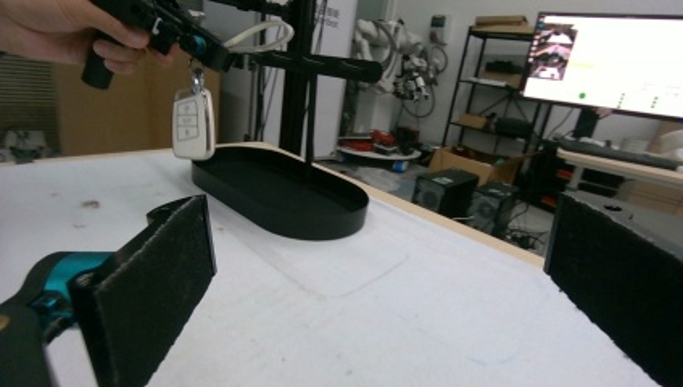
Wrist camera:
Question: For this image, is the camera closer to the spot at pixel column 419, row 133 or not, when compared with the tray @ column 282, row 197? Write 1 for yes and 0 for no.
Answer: 0

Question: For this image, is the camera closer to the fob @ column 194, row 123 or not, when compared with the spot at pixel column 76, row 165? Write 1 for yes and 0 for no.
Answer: 1

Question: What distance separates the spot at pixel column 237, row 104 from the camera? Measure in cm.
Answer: ~239.5 cm.

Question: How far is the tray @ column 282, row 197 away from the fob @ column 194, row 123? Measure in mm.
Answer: ~198 mm.

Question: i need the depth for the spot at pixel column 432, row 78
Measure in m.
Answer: ~3.320 m.

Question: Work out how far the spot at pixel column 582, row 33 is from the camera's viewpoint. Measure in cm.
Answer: ~139.7 cm.

